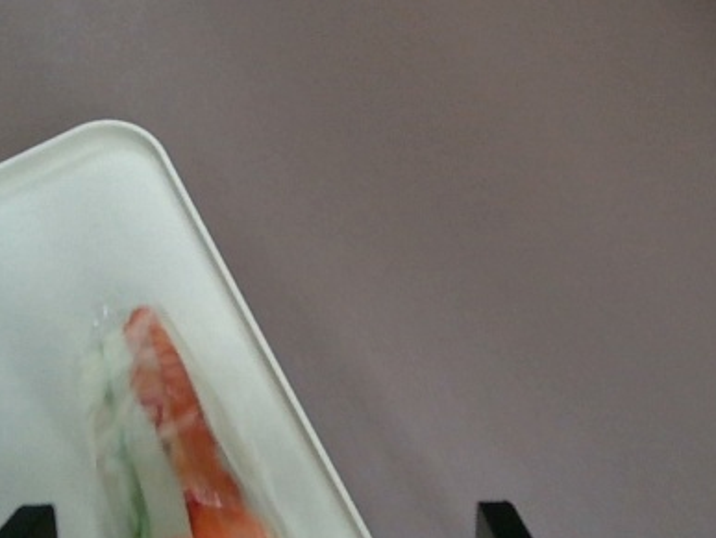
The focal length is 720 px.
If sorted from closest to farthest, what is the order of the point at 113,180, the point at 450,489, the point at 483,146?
the point at 450,489, the point at 113,180, the point at 483,146

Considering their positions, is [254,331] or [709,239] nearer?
[254,331]

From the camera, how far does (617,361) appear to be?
1.168 feet

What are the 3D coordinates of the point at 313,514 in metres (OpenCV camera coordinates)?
(-0.020, 0.112, 0.323)

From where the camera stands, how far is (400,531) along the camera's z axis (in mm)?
325

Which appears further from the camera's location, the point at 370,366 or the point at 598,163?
the point at 598,163

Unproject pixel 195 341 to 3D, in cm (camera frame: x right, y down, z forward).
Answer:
(-7.8, 3.5, 33.8)

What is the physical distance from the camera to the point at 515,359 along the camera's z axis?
0.351m

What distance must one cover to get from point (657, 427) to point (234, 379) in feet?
0.670

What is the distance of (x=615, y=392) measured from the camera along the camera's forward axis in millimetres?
352

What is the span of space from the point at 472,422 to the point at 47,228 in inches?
8.97

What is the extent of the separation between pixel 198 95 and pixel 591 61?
215 mm

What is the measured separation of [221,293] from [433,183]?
0.122 m

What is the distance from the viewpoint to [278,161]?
36.6 centimetres

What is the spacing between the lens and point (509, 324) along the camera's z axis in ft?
1.166

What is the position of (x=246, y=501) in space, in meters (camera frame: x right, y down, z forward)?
(-0.044, 0.092, 0.279)

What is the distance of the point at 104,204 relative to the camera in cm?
35.1

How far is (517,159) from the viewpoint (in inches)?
14.93

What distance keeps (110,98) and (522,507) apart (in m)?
0.289

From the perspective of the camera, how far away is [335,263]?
1.164 ft

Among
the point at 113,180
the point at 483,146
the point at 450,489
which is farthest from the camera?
the point at 483,146

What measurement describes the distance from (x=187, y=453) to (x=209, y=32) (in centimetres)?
22.8

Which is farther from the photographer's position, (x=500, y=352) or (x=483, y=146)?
(x=483, y=146)
